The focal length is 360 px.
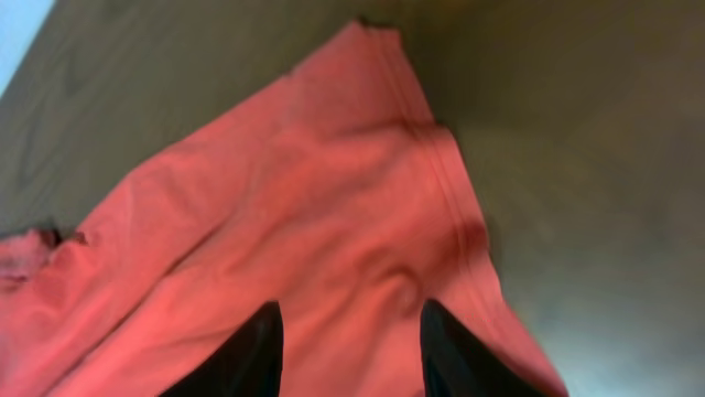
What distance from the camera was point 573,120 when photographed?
19.9cm

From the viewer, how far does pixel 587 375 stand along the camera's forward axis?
0.19m

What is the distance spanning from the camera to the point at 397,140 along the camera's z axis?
0.778 ft

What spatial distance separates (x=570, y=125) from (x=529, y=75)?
0.04 m

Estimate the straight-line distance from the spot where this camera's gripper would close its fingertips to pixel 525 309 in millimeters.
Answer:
155

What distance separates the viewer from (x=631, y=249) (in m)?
0.19

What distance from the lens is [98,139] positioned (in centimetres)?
35.5

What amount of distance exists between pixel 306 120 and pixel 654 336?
0.24m

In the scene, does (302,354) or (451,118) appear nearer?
(451,118)

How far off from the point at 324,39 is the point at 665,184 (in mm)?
226

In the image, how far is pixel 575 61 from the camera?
0.654 feet

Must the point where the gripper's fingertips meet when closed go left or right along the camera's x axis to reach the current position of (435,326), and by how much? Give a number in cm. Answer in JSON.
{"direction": "right", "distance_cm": 2.0}

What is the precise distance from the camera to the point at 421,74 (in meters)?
0.23

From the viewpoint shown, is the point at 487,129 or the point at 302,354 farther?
the point at 302,354

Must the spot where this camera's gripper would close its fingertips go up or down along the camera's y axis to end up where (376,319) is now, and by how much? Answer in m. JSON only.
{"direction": "down", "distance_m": 0.047}

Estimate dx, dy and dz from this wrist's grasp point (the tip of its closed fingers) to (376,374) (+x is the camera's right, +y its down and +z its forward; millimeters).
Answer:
(18, 84, 145)

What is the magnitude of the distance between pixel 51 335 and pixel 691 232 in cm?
53.5

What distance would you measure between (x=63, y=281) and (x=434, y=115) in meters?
0.40

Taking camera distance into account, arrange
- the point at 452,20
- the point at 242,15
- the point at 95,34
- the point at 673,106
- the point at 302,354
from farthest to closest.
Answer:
the point at 95,34
the point at 242,15
the point at 302,354
the point at 452,20
the point at 673,106

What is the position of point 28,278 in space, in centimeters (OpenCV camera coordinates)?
(-35.2, 8.9, 38.9)

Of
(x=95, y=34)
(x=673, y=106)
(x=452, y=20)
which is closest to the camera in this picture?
(x=673, y=106)

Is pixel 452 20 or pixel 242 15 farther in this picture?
pixel 242 15

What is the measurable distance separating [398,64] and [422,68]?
1.7 centimetres

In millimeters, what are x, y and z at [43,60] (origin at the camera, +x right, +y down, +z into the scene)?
(-341, -152, 395)

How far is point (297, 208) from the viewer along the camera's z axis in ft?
0.87

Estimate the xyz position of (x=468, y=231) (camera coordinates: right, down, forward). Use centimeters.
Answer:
(7.3, 2.1, 21.9)

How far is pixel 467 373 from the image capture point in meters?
0.06
